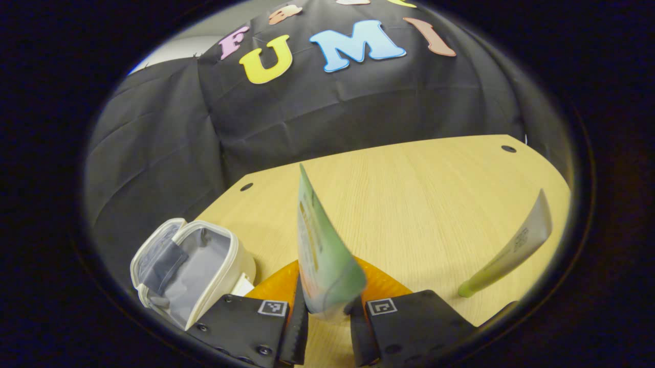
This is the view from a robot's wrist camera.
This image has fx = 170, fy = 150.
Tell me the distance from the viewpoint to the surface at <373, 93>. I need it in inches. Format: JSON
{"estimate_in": 23.3}
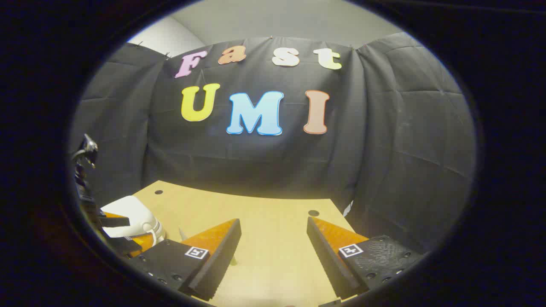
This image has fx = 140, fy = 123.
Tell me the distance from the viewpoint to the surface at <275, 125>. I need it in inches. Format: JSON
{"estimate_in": 31.5}
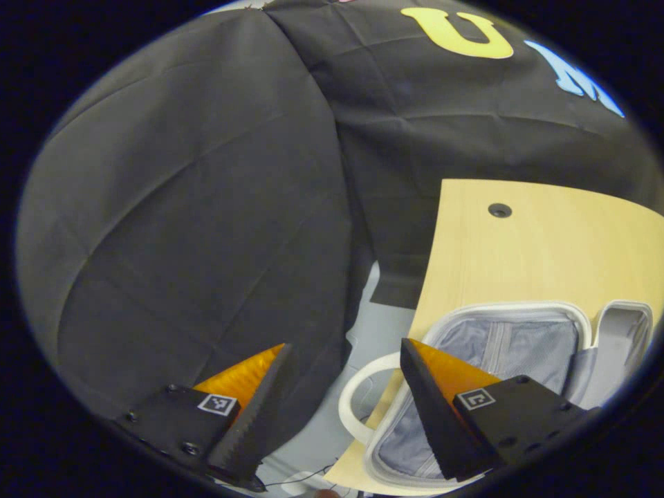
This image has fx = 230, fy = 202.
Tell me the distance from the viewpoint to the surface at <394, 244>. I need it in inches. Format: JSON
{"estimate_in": 47.2}
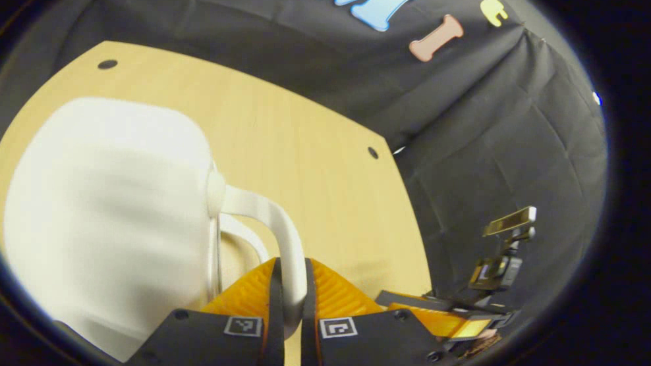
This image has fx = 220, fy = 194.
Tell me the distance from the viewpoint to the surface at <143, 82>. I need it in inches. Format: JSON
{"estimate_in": 12.3}
